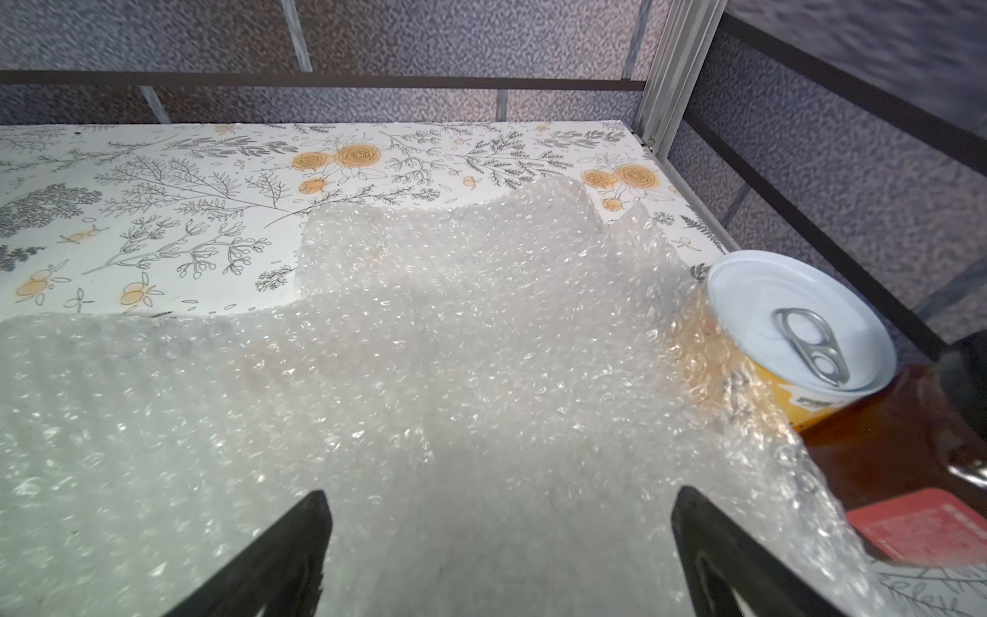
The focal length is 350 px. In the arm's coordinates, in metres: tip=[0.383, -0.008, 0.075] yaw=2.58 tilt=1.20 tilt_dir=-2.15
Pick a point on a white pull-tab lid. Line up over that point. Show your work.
White pull-tab lid: pixel (801, 331)
Going straight down, the gripper lands at: (492, 545)
Gap right in the picture ~ 0.132 m
Gap up in the picture ~ 0.070 m
Picture right, in the arm's axes = (cos(yaw), sin(yaw)) = (cos(2.58), sin(2.58)) = (-0.846, 0.533)
Picture up, in the arm's axes = (-sin(yaw), cos(yaw)) = (-0.533, -0.846)
Move = gap right * picture right + gap up * picture up = 0.132 * (-0.846, 0.533) + 0.070 * (-0.533, -0.846) = (-0.149, 0.011) m
Target = tip + move = (0.383, -0.008) + (-0.149, 0.011) = (0.234, 0.003) m
Length of the move = sqrt((-0.149)**2 + 0.011**2) = 0.149 m
Lined up before moving (within 0.02 m)? 0.149 >= 0.02, so no
